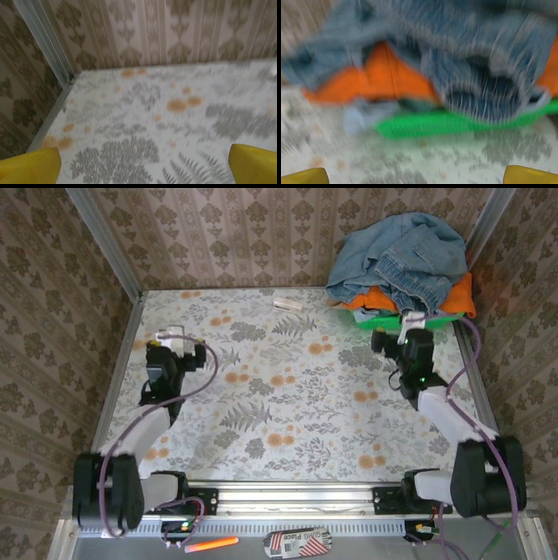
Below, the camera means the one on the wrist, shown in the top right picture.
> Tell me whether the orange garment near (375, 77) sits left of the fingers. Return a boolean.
True
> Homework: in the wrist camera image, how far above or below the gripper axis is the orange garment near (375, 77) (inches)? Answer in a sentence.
Aligning the fingers with the orange garment near (375, 77), as seen in the wrist camera, takes a vertical move of 0.4 in up.
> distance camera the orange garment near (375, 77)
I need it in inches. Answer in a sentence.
The orange garment near (375, 77) is at a depth of 9.2 in.
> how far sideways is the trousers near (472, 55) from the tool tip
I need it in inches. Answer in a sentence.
The lateral move that lines the hand up with the trousers near (472, 55) is 2.6 in right.
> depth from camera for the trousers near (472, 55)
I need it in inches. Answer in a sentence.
The trousers near (472, 55) lie at roughly 8.0 in from the camera.
